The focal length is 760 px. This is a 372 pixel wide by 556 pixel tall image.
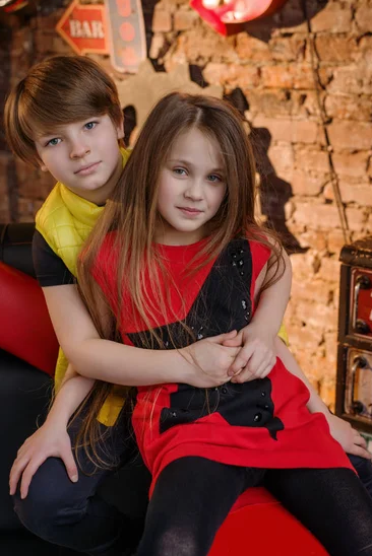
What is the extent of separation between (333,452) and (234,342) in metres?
0.29

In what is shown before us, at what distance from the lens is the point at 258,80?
2726 mm

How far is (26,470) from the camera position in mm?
1507

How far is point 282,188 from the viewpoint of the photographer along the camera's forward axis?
2751 mm

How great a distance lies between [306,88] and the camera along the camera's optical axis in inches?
103

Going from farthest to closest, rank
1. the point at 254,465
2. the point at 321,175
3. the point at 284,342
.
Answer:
1. the point at 321,175
2. the point at 284,342
3. the point at 254,465

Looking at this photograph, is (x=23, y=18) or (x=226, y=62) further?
(x=23, y=18)

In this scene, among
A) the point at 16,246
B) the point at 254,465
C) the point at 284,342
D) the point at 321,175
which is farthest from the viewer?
the point at 321,175

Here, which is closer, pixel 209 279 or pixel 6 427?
pixel 209 279

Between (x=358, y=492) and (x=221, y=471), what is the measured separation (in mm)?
255

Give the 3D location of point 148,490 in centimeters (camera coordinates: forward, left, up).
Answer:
(161, 8, -45)

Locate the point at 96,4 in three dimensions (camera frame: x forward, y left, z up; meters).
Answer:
(3.10, 0.37, 1.13)

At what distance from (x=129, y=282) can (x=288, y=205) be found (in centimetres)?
136

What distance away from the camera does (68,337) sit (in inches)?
62.4

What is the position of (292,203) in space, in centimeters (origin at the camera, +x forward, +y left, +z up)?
(275, -39, 27)

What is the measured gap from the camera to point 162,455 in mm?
1422

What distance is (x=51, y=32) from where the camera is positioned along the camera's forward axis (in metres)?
3.30

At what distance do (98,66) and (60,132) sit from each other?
200mm

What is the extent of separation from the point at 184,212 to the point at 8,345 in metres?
0.81

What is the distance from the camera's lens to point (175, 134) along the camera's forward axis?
1493 millimetres

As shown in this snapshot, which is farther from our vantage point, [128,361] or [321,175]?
[321,175]

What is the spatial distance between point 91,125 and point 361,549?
1002 mm

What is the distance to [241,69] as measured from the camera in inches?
109
